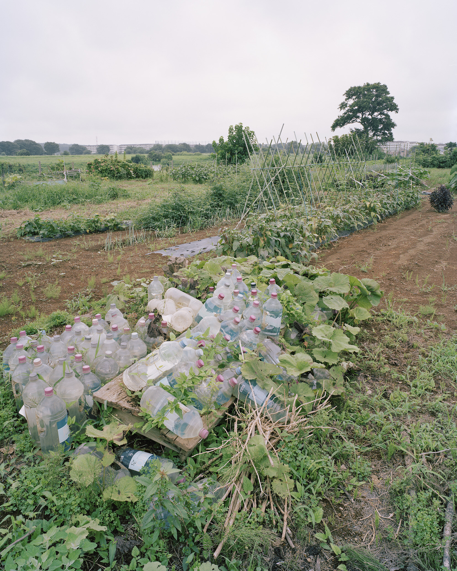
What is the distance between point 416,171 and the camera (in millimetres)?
12031

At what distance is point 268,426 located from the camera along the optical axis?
1.88 meters

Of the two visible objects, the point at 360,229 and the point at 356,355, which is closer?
the point at 356,355

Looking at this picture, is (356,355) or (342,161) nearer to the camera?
(356,355)

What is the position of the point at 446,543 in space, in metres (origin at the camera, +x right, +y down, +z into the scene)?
(1.01, 1.20, 1.48)

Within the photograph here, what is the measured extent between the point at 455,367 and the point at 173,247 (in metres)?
5.00

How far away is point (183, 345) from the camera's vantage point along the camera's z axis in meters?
2.05

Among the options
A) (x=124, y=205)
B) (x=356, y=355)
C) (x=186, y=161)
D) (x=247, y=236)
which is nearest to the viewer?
(x=356, y=355)

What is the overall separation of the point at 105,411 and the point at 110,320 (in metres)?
0.94

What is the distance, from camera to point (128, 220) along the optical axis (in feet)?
27.0

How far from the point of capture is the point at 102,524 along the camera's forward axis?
4.85ft

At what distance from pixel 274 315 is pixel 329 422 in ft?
2.73

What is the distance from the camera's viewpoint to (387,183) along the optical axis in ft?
36.2

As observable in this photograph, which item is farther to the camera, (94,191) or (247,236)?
(94,191)

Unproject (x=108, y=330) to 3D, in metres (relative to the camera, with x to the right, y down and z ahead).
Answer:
(-0.98, 0.37, 2.62)

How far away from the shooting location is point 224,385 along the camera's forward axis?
202 centimetres

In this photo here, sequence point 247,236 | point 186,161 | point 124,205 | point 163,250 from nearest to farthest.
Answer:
point 247,236 → point 163,250 → point 124,205 → point 186,161

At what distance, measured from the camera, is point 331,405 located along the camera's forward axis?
2365 mm

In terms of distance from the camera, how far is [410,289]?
4332 millimetres

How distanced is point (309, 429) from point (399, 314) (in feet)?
6.77

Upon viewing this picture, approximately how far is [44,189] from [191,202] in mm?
6134

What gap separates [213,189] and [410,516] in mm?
9063

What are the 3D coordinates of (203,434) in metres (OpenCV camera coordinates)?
(-0.13, 0.79, 1.68)
